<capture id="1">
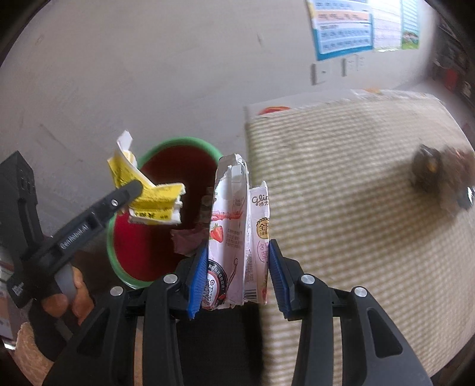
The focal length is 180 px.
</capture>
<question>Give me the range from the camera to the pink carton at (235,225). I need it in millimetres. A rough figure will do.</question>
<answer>113 mm or so.</answer>
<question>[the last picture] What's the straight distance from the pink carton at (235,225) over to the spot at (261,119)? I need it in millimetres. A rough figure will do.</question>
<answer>Just about 239 mm.</answer>
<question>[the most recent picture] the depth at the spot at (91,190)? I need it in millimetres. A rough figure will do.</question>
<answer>I'd say 463 mm.</answer>
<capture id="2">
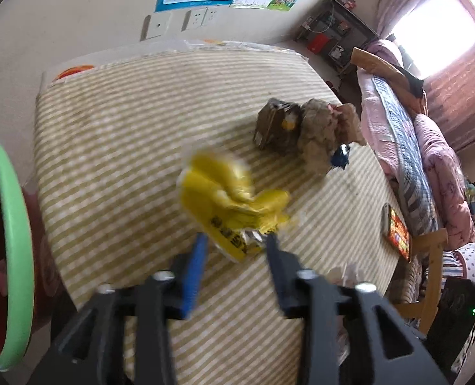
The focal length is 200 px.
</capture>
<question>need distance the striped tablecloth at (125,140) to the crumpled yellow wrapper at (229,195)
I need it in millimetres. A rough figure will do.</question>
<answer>approx 117 mm</answer>
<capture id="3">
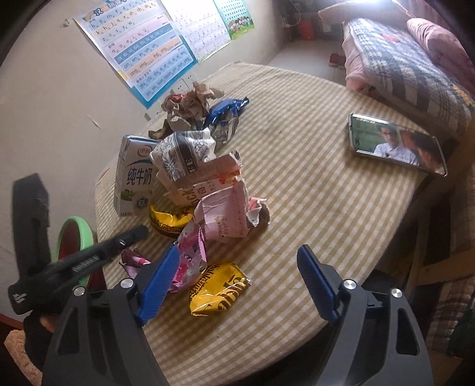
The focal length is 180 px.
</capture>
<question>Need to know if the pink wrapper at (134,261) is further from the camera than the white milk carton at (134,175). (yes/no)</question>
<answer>no</answer>
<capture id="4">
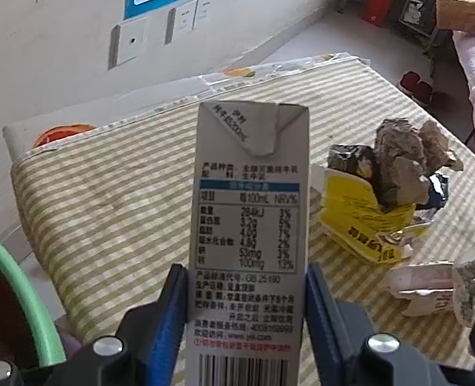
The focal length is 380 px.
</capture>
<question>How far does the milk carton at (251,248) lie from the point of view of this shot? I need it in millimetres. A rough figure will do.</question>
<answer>About 114 mm.</answer>
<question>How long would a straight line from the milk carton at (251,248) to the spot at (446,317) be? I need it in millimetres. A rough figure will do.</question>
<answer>The distance is about 265 mm.</answer>
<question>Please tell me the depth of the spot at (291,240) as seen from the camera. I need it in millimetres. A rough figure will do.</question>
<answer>About 113 mm.</answer>
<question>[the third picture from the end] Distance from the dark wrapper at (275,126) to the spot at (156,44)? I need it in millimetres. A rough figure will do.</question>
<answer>226 mm</answer>
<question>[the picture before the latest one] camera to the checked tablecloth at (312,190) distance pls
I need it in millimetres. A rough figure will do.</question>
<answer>It's 186 mm away.</answer>
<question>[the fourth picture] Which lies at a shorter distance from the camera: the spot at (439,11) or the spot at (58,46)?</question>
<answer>The spot at (58,46) is closer.</answer>
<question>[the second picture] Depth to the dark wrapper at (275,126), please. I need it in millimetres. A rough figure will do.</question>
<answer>I'd estimate 185 mm.</answer>
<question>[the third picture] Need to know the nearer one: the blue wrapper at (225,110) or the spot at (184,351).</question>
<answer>The spot at (184,351) sits closer.</answer>
